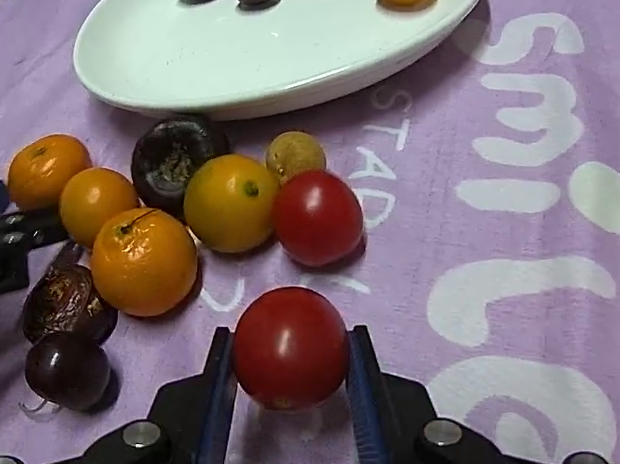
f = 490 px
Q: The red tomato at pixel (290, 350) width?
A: 2.6 centimeters
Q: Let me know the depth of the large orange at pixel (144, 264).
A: 15.8 centimeters
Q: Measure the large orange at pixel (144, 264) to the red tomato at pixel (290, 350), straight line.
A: 7.5 centimeters
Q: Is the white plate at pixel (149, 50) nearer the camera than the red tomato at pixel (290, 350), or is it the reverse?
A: the red tomato
